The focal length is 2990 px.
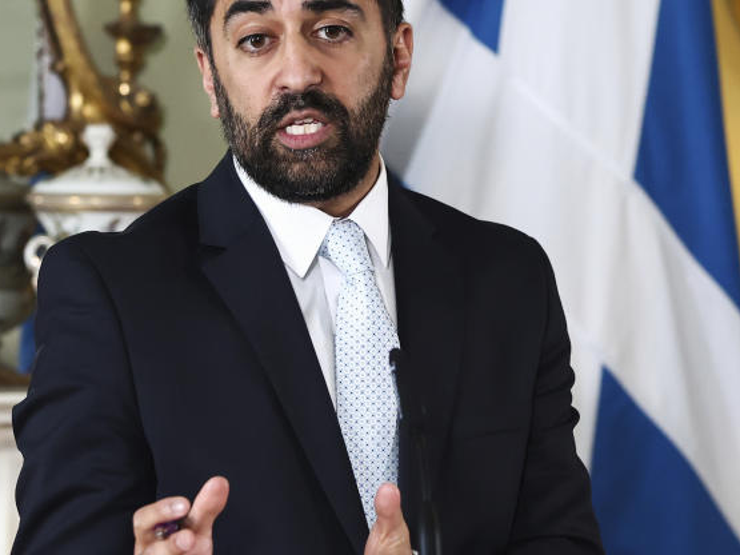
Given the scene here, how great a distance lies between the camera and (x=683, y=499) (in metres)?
4.56

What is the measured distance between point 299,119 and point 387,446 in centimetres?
38

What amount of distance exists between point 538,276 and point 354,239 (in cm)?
30

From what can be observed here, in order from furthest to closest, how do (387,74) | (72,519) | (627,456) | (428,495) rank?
(627,456)
(387,74)
(72,519)
(428,495)

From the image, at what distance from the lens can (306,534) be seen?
2.95m

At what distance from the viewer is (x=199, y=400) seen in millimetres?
3018

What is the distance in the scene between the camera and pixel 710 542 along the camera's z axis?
457 centimetres

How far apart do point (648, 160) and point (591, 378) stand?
39 centimetres

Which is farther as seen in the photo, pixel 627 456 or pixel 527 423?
pixel 627 456

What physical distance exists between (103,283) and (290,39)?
34 centimetres

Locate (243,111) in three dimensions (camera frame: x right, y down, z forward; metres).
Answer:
(-0.14, -0.18, 3.22)

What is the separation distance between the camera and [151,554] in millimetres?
2304

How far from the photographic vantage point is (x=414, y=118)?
4590 mm

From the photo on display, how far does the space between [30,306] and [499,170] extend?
2.78ft

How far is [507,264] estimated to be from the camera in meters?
3.49

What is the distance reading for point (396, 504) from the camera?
2315 mm

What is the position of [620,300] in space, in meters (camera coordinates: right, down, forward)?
(0.38, 0.04, 4.58)

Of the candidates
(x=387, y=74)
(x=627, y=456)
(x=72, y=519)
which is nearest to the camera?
(x=72, y=519)

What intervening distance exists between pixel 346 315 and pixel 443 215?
43cm

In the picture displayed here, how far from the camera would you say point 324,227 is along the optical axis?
3288mm

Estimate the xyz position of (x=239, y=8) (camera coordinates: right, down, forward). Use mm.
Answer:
(-140, -289, 3212)

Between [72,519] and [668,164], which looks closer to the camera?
[72,519]

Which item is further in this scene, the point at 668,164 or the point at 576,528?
the point at 668,164
